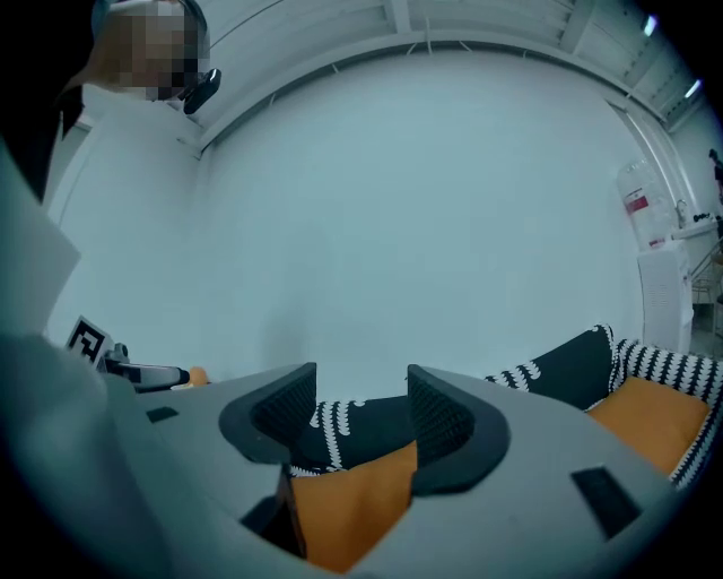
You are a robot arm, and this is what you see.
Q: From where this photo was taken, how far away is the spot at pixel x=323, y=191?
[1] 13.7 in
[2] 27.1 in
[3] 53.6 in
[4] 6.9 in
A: 2
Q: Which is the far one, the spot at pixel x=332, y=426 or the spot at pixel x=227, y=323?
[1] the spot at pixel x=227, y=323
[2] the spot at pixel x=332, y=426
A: 1
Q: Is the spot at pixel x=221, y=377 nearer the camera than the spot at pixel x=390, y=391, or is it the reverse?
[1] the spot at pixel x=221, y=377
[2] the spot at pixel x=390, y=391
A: 2
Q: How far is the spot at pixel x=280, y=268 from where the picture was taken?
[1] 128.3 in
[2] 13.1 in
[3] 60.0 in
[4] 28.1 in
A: 4
